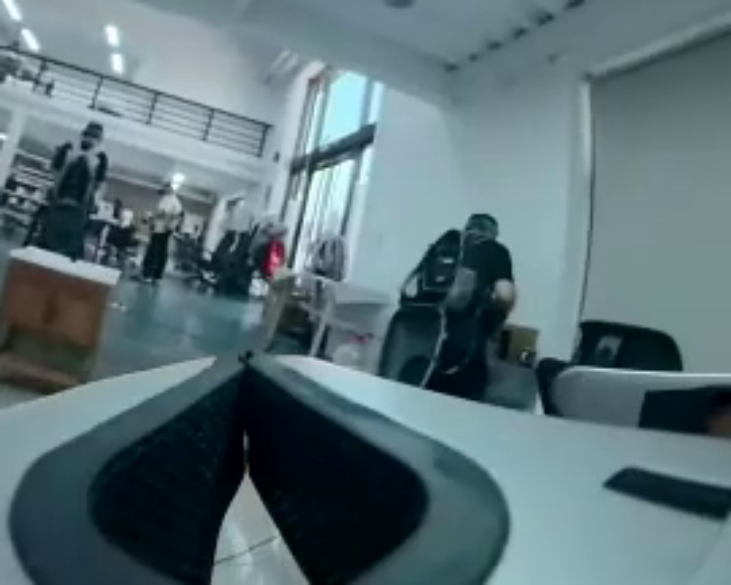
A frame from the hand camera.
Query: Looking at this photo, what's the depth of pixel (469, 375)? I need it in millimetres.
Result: 1810 millimetres.
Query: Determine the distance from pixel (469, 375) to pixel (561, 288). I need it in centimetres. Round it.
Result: roughly 95 centimetres
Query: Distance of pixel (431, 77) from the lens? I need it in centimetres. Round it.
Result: Maybe 302 centimetres.
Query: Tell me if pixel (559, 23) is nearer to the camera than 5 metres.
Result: Yes
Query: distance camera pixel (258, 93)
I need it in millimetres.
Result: The depth is 5070 millimetres.
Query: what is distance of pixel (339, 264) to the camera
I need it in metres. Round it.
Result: It's about 3.41 metres away.
